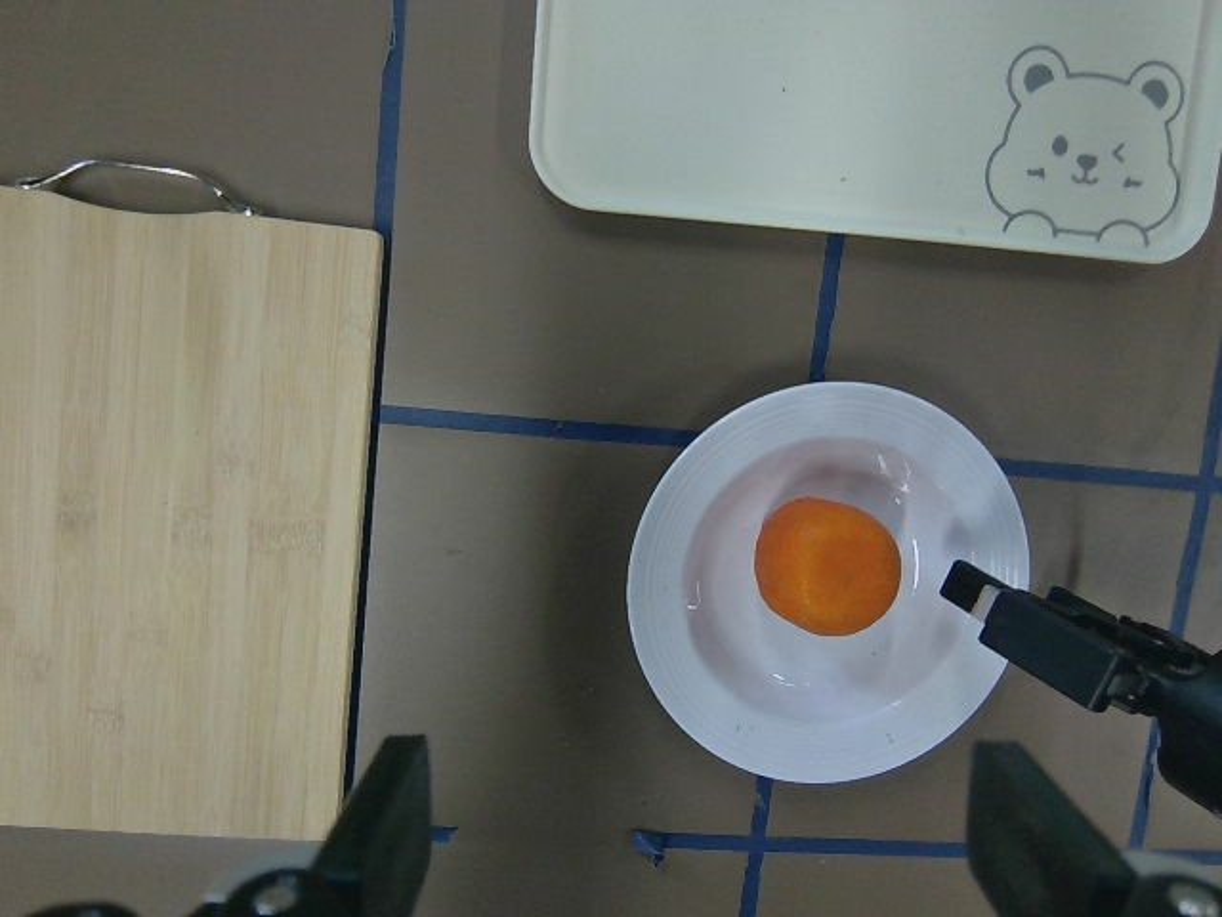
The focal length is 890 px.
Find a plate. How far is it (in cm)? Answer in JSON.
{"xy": [795, 705], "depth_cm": 50.4}
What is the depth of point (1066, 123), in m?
0.489
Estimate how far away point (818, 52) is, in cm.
47.0
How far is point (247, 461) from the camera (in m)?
0.456
